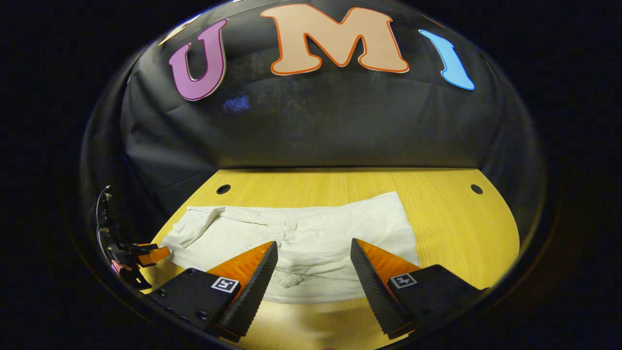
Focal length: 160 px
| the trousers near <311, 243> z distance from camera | 0.242m |
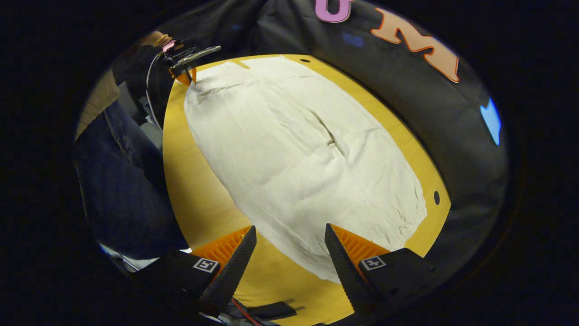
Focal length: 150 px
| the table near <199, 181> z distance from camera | 0.204m |
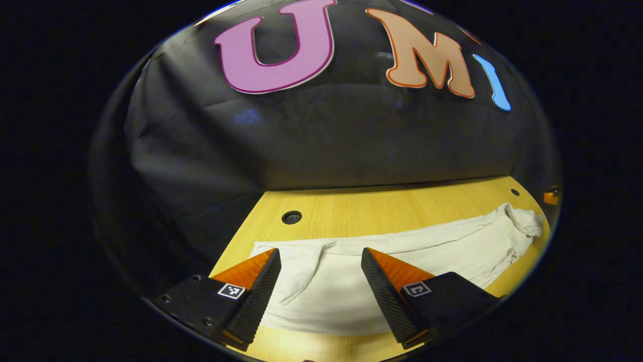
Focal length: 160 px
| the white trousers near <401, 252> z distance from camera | 0.240m |
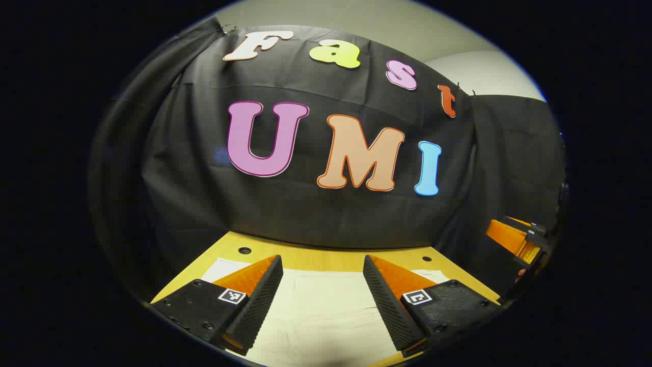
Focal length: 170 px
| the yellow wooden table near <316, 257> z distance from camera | 0.576m |
